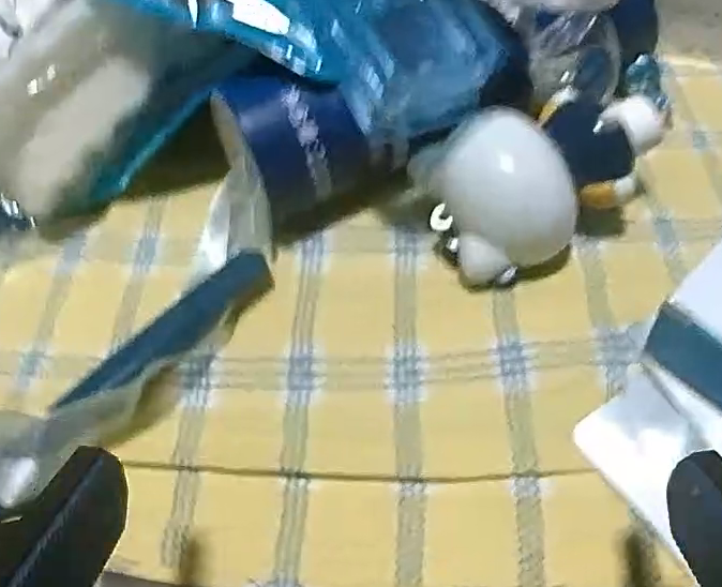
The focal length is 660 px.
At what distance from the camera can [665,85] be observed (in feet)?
0.819

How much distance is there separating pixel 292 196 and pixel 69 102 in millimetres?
85

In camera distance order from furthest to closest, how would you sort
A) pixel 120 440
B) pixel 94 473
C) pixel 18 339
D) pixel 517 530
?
pixel 18 339, pixel 120 440, pixel 517 530, pixel 94 473

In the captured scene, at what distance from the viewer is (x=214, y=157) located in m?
0.239

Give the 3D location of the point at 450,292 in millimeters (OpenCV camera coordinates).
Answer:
(27, 0, 196)

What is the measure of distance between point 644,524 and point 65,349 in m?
0.175

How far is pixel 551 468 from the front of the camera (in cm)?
16.0

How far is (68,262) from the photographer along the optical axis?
0.707ft

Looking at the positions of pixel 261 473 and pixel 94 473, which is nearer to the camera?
pixel 94 473

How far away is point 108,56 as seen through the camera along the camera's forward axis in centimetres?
20.1

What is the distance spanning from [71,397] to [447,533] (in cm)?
10.7

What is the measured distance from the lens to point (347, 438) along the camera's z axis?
0.559ft

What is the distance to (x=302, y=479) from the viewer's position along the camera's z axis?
165 mm

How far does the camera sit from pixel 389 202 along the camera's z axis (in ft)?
0.717

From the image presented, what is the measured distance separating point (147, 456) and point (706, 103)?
24.7 centimetres

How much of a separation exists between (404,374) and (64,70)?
147mm

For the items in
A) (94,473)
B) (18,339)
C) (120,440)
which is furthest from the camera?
(18,339)

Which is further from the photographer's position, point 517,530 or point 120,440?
point 120,440

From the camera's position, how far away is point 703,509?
0.094 m

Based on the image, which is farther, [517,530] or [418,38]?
[418,38]

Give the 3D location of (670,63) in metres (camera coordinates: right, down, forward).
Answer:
(0.138, -0.102, 0.259)

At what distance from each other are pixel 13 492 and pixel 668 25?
301mm

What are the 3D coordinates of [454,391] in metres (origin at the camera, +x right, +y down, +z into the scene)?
(0.025, 0.027, 0.176)
